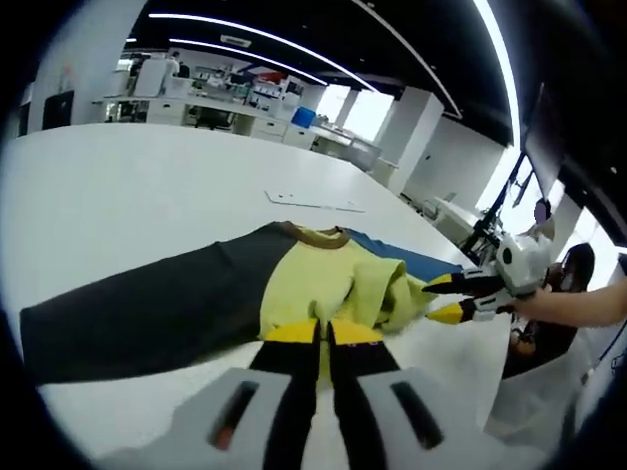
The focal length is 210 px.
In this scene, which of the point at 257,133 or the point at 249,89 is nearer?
the point at 257,133

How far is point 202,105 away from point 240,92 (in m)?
4.297

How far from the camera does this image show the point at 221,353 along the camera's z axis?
15.9 centimetres

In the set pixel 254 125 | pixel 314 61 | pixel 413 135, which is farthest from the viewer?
pixel 314 61

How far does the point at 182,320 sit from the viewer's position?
162 mm

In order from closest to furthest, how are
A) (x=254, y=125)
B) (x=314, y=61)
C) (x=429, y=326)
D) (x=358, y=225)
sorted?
1. (x=429, y=326)
2. (x=358, y=225)
3. (x=254, y=125)
4. (x=314, y=61)

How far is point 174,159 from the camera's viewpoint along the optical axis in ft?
1.400

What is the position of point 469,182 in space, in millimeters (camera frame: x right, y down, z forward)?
(3652, -1227, 3859)

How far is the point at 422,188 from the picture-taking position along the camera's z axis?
15.709 ft

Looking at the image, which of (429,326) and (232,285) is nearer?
(232,285)

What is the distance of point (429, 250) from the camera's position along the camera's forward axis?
22.58 inches

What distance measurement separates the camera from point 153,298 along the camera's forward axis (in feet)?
0.534

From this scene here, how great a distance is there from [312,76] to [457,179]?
5.726 metres

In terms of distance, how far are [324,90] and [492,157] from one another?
591.2cm

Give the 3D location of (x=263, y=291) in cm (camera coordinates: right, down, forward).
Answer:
(-5.9, 6.6, 23.6)

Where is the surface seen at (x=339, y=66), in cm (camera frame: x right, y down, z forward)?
(63.7, -442.9, 422.6)

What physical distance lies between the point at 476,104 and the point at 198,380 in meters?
5.104

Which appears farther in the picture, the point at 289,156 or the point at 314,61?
the point at 314,61

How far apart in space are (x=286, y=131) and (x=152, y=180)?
218.3cm

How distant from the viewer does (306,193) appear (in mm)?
548

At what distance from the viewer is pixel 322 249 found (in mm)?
355

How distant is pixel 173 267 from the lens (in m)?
0.206
